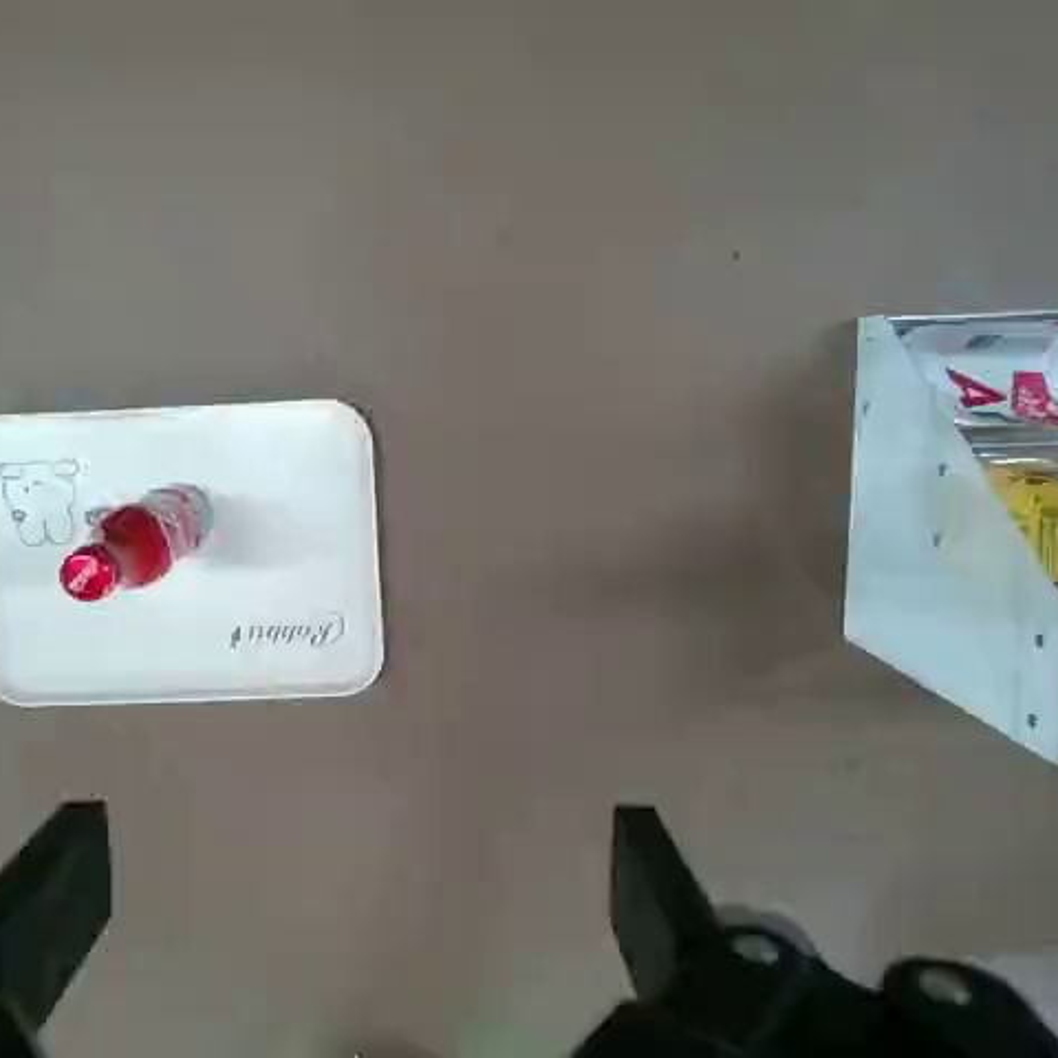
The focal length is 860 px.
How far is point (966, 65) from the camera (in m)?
0.570
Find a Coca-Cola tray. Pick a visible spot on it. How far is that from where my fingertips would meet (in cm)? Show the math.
Where the fingertips would meet: pixel (366, 818), depth ≈ 15.6 cm
Coca-Cola tray: pixel (265, 649), depth ≈ 65.0 cm
Forward = object depth − fingertip depth = 65.0 − 15.6 = 49.4 cm
Right of the fingertips ≈ -10.2 cm
Down from the fingertips ≈ 3.1 cm
Total distance = √(forward² + right² + down²) = √(49.4² + (-10.2)² + 3.1²) = 50.5 cm
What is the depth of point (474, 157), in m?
0.584
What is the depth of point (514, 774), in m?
0.671
